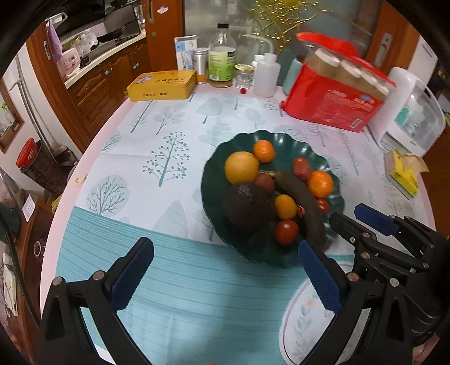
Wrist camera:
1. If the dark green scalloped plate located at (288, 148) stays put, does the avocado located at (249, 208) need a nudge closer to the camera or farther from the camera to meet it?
farther
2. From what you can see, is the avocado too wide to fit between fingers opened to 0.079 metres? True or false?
false
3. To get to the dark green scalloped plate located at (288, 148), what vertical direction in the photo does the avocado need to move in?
up
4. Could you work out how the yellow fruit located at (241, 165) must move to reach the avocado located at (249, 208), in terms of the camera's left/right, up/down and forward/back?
0.005 metres right / 0.056 metres down / 0.039 metres back
